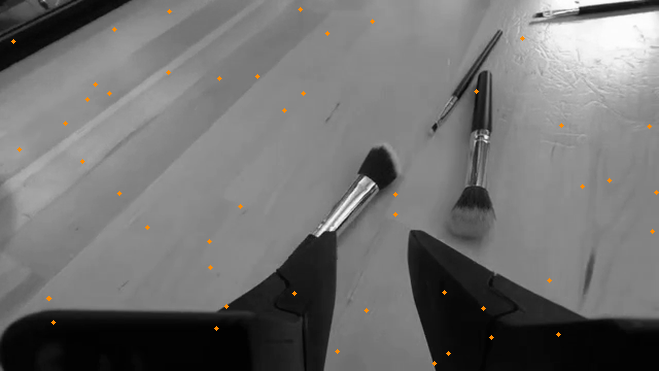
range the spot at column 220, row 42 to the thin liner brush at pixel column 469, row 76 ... 22.0 centimeters
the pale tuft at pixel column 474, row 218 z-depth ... 16.3 centimeters
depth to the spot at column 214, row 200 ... 19.4 centimeters
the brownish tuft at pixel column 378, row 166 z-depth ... 18.8 centimeters
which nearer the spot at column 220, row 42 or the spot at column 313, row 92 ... the spot at column 313, row 92
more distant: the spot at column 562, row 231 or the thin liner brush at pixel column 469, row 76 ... the thin liner brush at pixel column 469, row 76
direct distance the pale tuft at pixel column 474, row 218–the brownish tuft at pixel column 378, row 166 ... 5.7 centimeters
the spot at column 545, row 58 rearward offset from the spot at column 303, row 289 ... 19.0 centimeters
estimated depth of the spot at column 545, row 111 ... 22.0 centimeters
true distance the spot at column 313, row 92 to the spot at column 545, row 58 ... 18.2 centimeters
